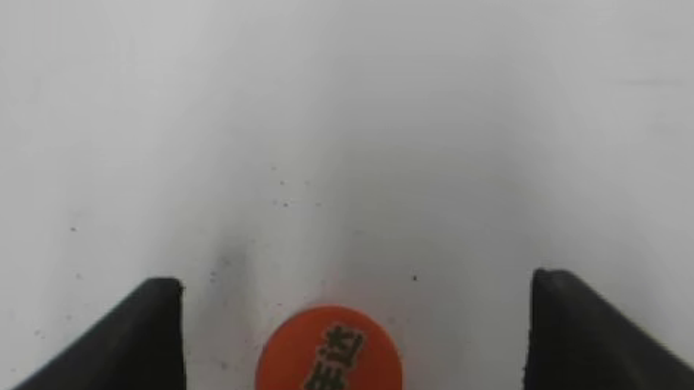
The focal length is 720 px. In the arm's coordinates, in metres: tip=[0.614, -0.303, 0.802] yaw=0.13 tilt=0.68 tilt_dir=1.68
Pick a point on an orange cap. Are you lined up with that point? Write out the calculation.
Orange cap: pixel (330, 380)
Where the gripper would land if lowered vertically: (355, 339)
Offset right in the image ≈ -0.005 m
Offset up in the image ≈ -0.007 m
Image right, in the arm's axes = (cos(yaw), sin(yaw)) = (cos(0.13), sin(0.13)) = (0.992, 0.130)
Image up, in the arm's axes = (-sin(yaw), cos(yaw)) = (-0.130, 0.992)
Move = offset right × image right + offset up × image up = -0.005 × (0.992, 0.130) + (-0.007) × (-0.130, 0.992) = (-0.004, -0.008) m
Goal = tip + move = (0.614, -0.303) + (-0.004, -0.008) = (0.610, -0.311) m
Length of the move = √((-0.004)² + (-0.008)²) = 0.009 m
Lined up (within 0.02 m)? 0.009 < 0.02, so yes
